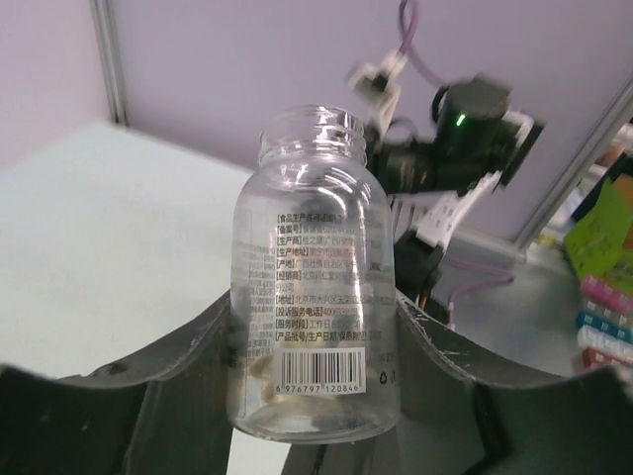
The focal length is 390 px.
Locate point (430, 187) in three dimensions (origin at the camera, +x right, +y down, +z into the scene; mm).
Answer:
(120, -58, 418)

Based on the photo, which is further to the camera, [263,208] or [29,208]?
[29,208]

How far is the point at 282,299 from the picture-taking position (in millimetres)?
103

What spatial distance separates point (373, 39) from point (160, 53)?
0.463m

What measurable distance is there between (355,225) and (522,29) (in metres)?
0.714

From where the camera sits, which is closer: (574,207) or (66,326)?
(66,326)

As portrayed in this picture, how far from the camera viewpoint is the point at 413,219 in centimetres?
87.6

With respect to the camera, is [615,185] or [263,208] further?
[615,185]

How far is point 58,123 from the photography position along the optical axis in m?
0.818

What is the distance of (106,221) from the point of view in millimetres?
690

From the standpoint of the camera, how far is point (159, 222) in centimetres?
71.5

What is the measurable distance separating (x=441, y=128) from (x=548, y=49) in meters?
0.440

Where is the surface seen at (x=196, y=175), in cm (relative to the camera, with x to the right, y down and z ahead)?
(-26.8, -14.1, 83.6)

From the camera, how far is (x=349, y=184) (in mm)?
115

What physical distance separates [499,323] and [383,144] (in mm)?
471

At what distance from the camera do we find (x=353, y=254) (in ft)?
0.353

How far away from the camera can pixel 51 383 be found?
0.040 metres

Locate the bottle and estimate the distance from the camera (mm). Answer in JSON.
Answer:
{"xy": [314, 247], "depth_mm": 105}
